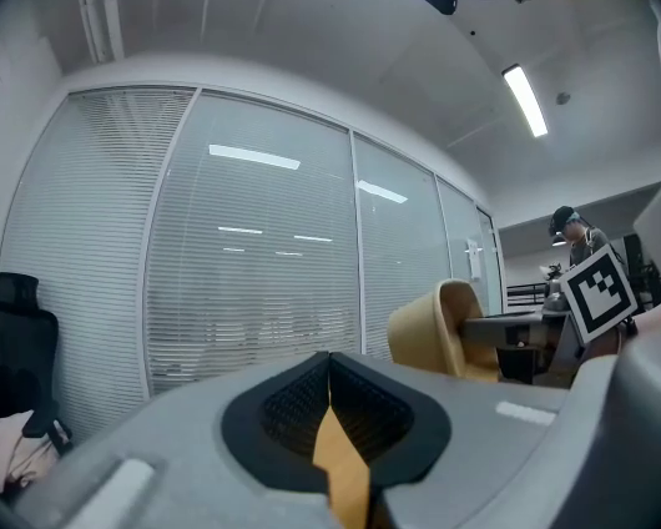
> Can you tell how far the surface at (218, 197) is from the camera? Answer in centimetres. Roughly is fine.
80 centimetres.
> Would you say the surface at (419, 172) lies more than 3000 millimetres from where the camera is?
No.
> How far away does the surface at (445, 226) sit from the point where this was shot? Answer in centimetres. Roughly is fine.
173 centimetres.
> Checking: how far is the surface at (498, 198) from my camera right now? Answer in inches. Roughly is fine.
113 inches.
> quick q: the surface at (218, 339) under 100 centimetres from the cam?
Yes.
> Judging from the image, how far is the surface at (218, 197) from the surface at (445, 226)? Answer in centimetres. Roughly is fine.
196 centimetres.
